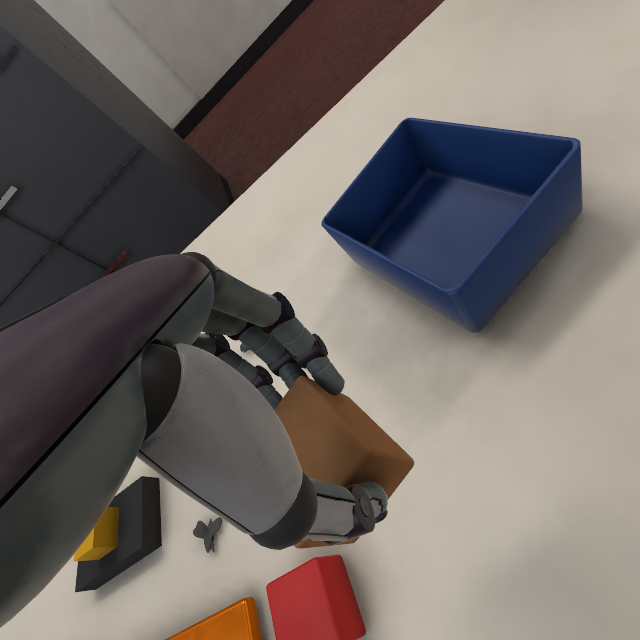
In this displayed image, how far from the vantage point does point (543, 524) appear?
261 mm

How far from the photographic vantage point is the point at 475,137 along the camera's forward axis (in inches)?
13.97

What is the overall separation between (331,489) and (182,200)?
2062 mm

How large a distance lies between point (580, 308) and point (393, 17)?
8.920 feet

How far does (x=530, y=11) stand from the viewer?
1.616 ft

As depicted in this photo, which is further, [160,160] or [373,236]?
[160,160]

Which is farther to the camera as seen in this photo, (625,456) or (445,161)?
(445,161)

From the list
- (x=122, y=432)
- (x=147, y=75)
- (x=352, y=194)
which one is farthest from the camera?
(x=147, y=75)

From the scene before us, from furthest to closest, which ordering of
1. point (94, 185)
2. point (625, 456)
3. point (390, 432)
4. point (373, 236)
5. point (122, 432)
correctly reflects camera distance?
point (94, 185)
point (373, 236)
point (390, 432)
point (625, 456)
point (122, 432)

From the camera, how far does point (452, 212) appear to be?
1.371 feet

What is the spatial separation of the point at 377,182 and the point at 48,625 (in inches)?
30.54

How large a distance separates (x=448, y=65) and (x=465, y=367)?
482 millimetres

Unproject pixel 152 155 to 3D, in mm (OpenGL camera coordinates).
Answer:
(-806, 792, -1717)

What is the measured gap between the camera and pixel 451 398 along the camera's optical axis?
0.335 meters

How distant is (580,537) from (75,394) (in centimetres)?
32.1

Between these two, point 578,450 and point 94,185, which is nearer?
point 578,450

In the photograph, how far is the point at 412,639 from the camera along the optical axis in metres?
0.276

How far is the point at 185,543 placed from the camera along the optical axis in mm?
441

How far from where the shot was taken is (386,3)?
93.51 inches

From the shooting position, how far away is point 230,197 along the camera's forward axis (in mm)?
2389

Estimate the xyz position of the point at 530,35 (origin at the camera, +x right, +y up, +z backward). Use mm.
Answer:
(279, 378, -473)

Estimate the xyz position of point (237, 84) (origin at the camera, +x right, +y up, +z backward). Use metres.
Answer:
(-0.785, 2.241, -3.393)

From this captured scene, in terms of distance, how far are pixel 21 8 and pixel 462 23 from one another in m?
1.977
